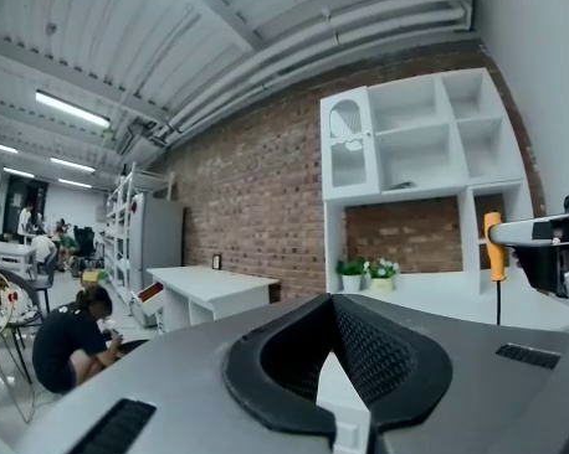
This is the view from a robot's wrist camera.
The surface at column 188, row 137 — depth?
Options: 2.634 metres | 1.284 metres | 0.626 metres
2.634 metres

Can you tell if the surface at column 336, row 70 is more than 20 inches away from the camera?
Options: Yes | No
Yes

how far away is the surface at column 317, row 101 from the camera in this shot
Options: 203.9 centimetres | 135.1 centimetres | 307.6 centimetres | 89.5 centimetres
135.1 centimetres

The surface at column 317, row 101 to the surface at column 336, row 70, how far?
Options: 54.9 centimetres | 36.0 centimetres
36.0 centimetres

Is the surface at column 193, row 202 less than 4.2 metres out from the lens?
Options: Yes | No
Yes

